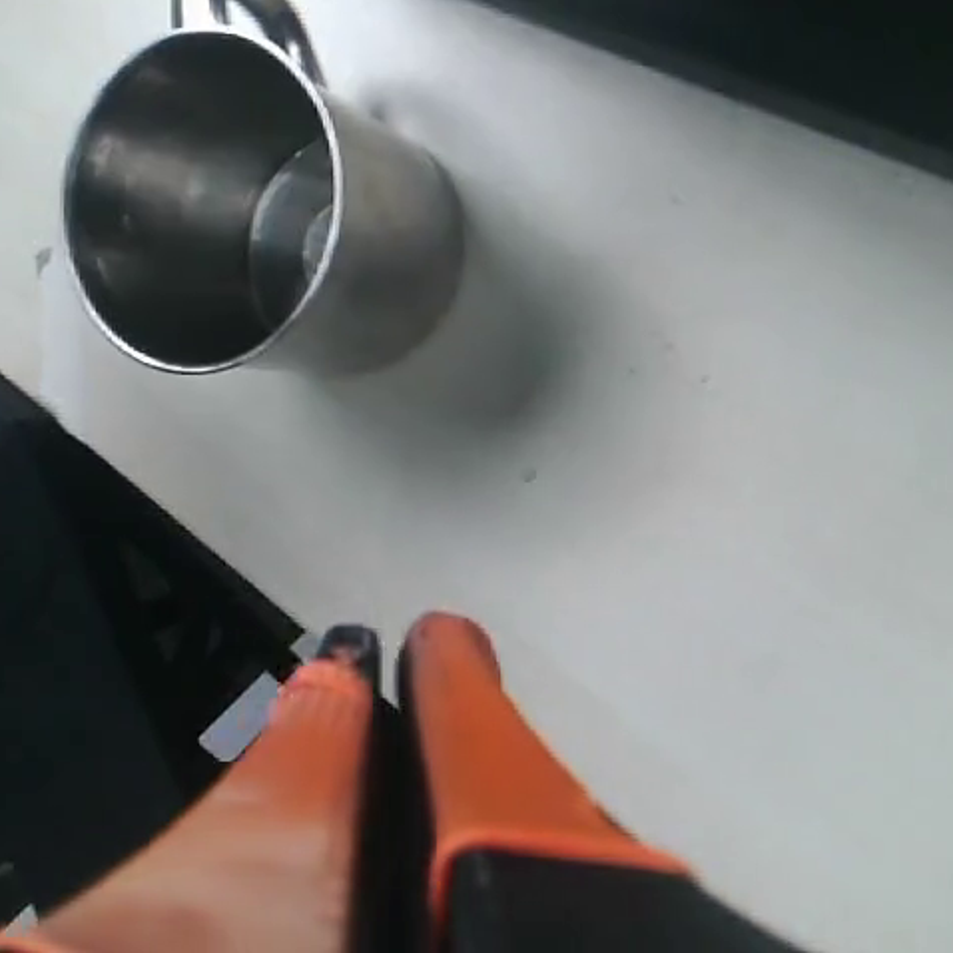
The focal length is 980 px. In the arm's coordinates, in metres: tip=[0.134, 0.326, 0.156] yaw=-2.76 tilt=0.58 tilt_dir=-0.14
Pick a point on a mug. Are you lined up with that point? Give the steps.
Mug: at (365, 236)
Going straight down, the gripper lands at: (691, 514)
Offset right in the picture ≈ -0.067 m
Offset up in the picture ≈ 0.070 m
Picture right, in the arm's axes = (cos(yaw), sin(yaw)) = (cos(-2.76), sin(-2.76)) = (-0.928, -0.372)
Picture up, in the arm's axes = (-sin(yaw), cos(yaw)) = (0.372, -0.928)
Move = offset right × picture right + offset up × picture up = -0.067 × (-0.928, -0.372) + 0.070 × (0.372, -0.928) = (0.088, -0.040) m
New position = tip + move = (0.134, 0.326) + (0.088, -0.040) = (0.222, 0.286) m
Length of the move = √(0.088² + (-0.040)²) = 0.097 m
Lined up (within 0.02 m)? 0.097 ≥ 0.02, so no
